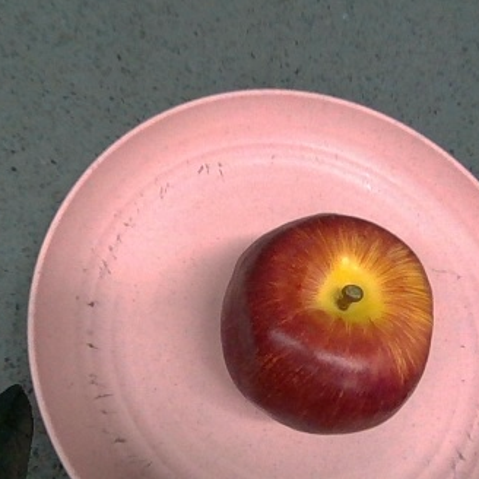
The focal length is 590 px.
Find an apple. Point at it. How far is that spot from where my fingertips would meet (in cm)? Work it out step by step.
Where the fingertips would meet: at (272, 406), depth ≈ 10.2 cm
Apple: at (326, 310), depth ≈ 18.8 cm
Forward = object depth - fingertip depth = 18.8 - 10.2 = 8.6 cm
Right of the fingertips ≈ 2.6 cm
Down from the fingertips ≈ -1.5 cm
Distance = √(forward² + right² + down²) = √(8.6² + 2.6² + (-1.5)²) = 9.1 cm
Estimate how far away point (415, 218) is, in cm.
28.7
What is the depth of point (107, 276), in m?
0.25
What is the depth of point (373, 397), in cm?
18.6
